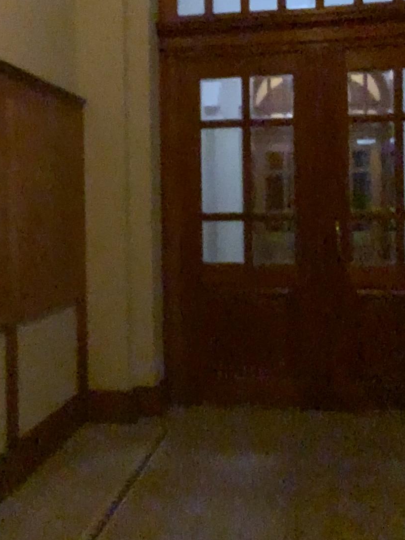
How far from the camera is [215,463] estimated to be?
15.1 ft

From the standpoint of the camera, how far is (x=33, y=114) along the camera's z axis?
4.52m

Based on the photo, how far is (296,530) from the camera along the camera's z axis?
372 cm

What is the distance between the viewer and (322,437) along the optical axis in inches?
203

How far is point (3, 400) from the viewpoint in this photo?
13.9ft

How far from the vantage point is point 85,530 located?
12.0ft
